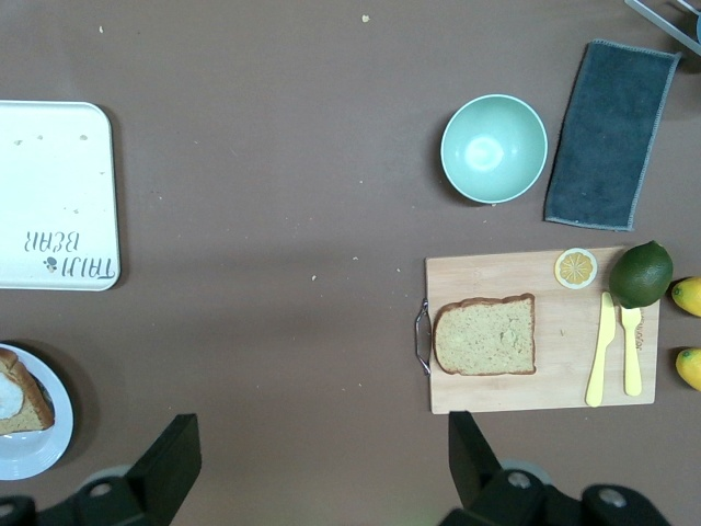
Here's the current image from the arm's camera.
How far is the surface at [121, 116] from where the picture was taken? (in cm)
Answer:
58.4 centimeters
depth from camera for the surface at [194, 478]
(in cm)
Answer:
14.2 centimeters
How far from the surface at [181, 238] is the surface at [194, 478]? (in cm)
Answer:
51.8 centimeters
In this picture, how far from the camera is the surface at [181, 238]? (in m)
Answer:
0.609 meters
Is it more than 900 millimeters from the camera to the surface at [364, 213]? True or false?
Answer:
false
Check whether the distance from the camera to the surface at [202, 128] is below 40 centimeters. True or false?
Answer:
false
